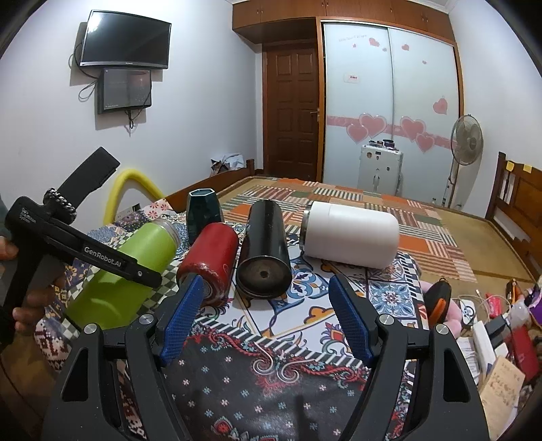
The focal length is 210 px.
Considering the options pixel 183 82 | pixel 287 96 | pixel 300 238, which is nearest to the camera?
pixel 300 238

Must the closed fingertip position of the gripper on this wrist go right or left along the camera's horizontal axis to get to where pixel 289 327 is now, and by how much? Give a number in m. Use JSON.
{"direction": "right", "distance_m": 0.025}

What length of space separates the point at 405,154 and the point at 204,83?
2116 millimetres

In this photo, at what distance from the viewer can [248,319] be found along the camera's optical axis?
21.4cm

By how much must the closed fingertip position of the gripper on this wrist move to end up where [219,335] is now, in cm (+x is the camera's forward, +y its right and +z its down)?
(6.2, -4.8, 7.7)

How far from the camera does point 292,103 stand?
249.0cm

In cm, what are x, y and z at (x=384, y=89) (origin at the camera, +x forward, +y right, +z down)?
(149.0, 118.5, -134.0)

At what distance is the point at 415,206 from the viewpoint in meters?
1.047

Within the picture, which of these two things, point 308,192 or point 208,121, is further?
point 208,121

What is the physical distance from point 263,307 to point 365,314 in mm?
173

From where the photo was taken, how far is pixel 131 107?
1.001 meters

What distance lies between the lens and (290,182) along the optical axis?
1397 mm

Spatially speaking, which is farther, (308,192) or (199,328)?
(308,192)

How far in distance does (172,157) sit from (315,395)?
177.9 centimetres

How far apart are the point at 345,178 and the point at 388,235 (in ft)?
6.650

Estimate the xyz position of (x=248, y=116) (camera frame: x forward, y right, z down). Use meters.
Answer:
(2.553, -0.217, -1.464)

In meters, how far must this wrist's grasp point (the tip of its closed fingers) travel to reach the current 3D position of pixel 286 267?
0.102

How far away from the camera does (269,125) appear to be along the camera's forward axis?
9.060 ft

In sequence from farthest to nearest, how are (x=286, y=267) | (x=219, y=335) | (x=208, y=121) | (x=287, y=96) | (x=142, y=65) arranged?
(x=287, y=96) > (x=208, y=121) > (x=142, y=65) > (x=286, y=267) > (x=219, y=335)

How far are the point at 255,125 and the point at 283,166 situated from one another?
0.721m

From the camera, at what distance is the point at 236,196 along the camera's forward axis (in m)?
1.152

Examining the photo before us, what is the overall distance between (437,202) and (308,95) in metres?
2.050

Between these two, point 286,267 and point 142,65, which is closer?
point 286,267

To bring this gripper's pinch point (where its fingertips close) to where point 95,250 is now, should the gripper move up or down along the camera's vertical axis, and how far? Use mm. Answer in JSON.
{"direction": "up", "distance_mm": 18}

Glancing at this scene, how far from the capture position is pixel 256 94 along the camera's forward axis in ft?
8.505

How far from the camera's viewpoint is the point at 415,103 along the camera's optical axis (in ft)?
4.580

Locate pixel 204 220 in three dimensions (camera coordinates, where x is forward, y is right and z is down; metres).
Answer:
(0.339, -0.100, -0.007)
